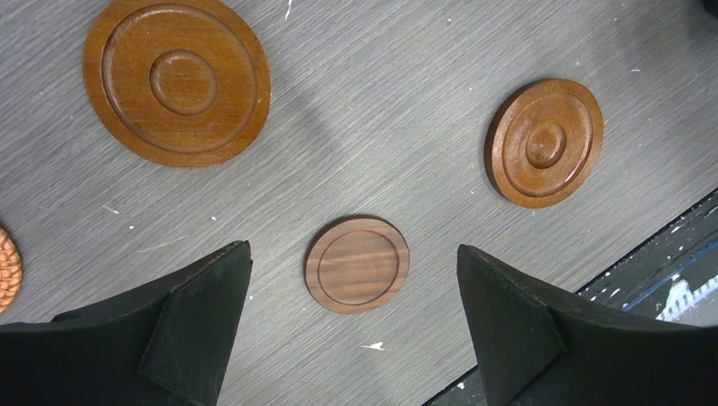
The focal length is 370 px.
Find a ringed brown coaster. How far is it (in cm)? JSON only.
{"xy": [175, 67], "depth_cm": 22.8}
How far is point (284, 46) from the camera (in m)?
0.245
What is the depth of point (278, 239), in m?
0.287
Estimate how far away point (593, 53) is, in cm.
30.1
